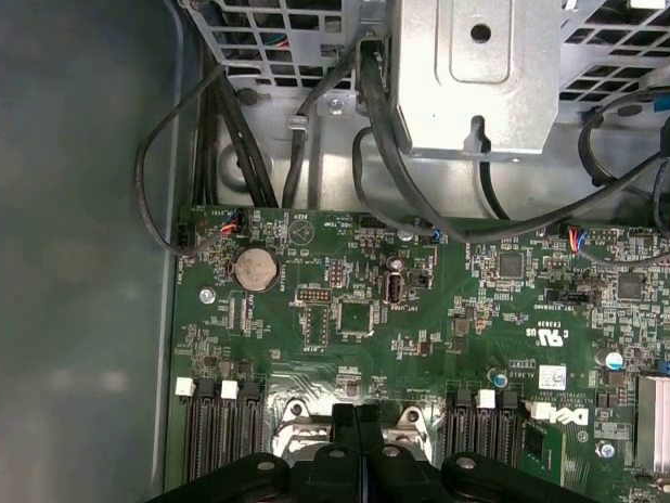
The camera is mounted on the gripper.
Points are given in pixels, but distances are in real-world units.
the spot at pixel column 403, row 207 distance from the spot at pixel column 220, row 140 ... 0.102 metres
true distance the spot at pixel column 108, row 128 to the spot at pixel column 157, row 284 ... 0.075 metres
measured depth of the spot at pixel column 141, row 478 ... 0.187 metres
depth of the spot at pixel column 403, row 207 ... 0.218 metres
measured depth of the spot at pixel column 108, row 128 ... 0.150 metres
